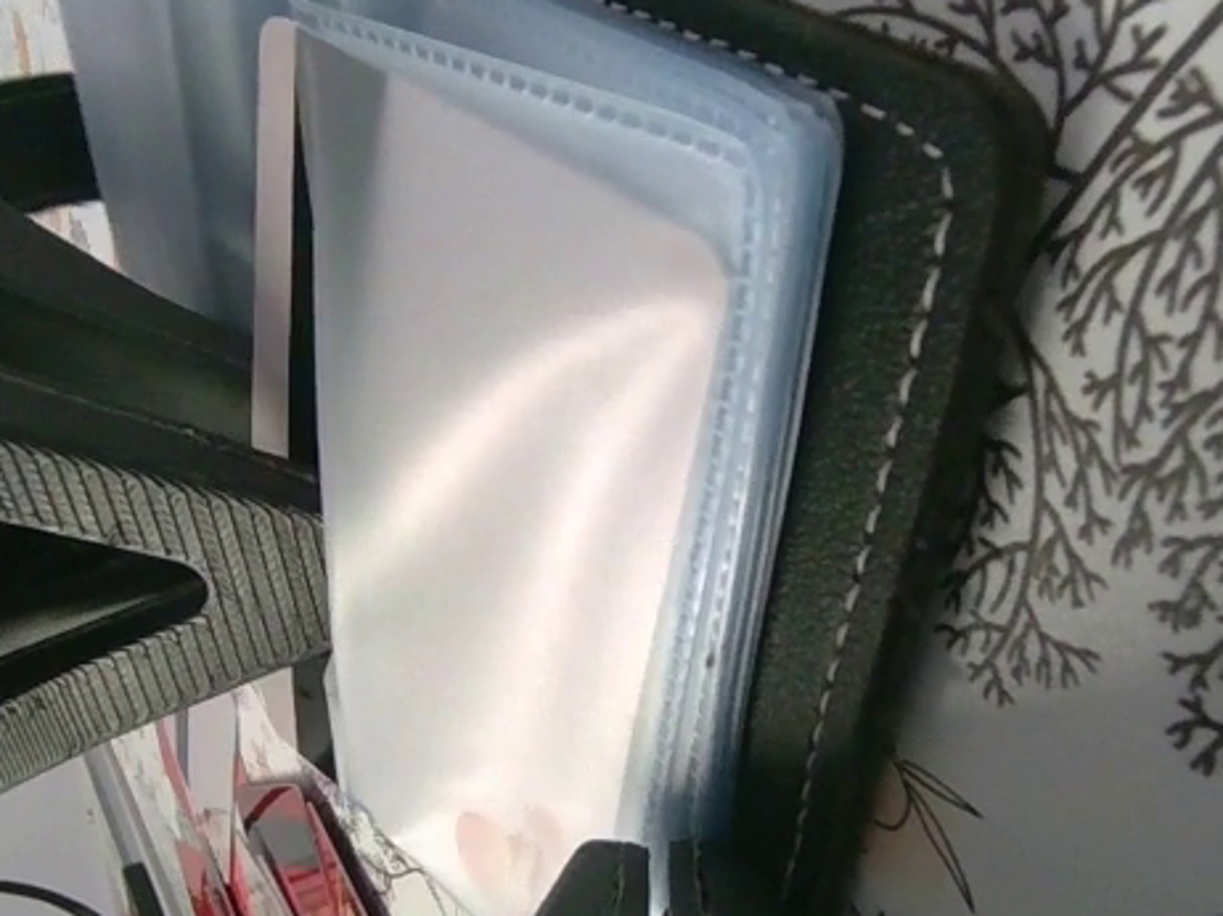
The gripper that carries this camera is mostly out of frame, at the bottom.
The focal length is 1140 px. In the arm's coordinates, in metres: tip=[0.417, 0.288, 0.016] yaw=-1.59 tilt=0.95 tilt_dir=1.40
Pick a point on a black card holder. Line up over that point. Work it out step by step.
Black card holder: pixel (949, 152)
Spot straight below the gripper: (732, 872)
Gap right in the picture ≈ 0.023 m
Gap up in the picture ≈ 0.060 m
Picture right, in the arm's axes = (cos(yaw), sin(yaw)) = (cos(-1.59), sin(-1.59)) = (-0.019, -1.000)
Picture up, in the arm's axes = (-sin(yaw), cos(yaw)) = (1.000, -0.019)
Move = gap right × picture right + gap up × picture up = 0.023 × (-0.019, -1.000) + 0.060 × (1.000, -0.019) = (0.060, -0.024) m
New position = tip + move = (0.417, 0.288) + (0.060, -0.024) = (0.477, 0.264) m
Length of the move = √(0.060² + (-0.024)²) = 0.065 m
Lined up before moving (within 0.02 m)? 0.065 ≥ 0.02, so no
